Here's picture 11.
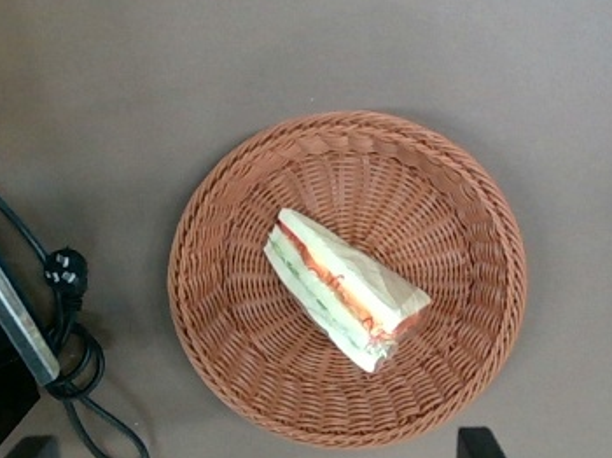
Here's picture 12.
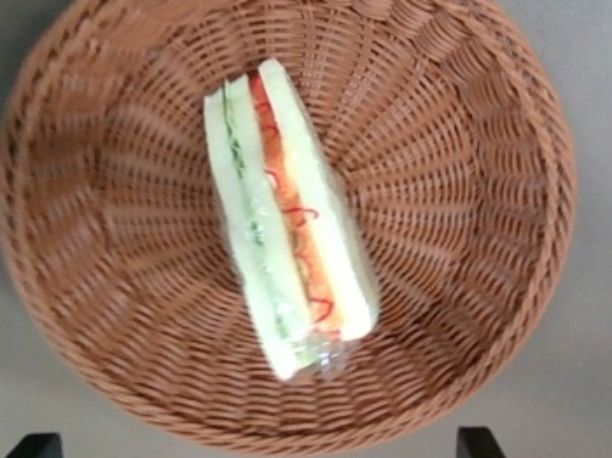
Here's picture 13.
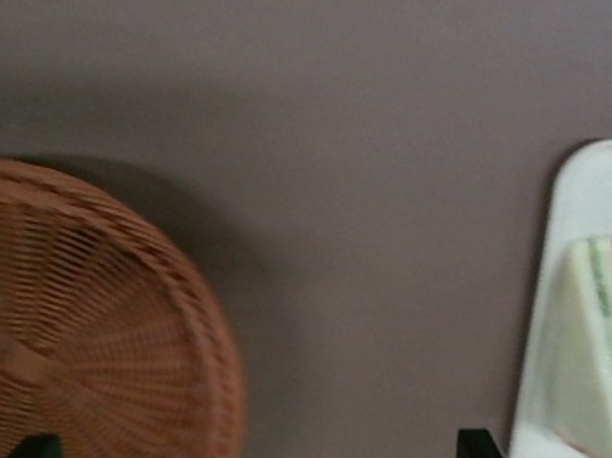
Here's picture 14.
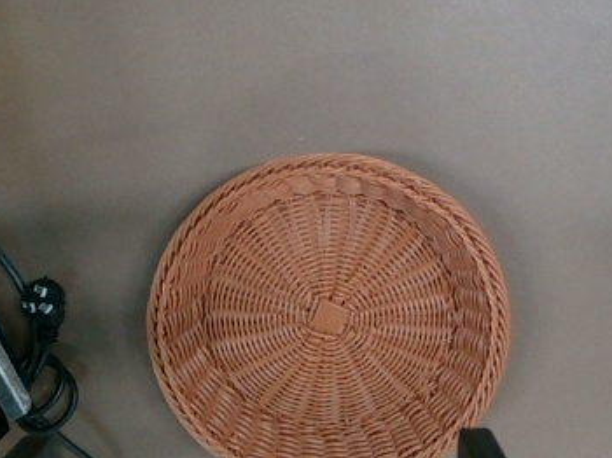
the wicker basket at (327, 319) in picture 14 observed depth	0.59 meters
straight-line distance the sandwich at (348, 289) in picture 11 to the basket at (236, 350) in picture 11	0.15 meters
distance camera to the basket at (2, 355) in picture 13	0.46 meters
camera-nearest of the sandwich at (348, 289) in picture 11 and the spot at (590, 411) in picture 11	the sandwich at (348, 289) in picture 11
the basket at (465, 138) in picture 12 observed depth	0.37 meters
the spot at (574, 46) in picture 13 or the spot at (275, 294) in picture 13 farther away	the spot at (275, 294) in picture 13
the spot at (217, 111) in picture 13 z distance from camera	0.42 meters
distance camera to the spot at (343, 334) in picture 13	0.46 meters
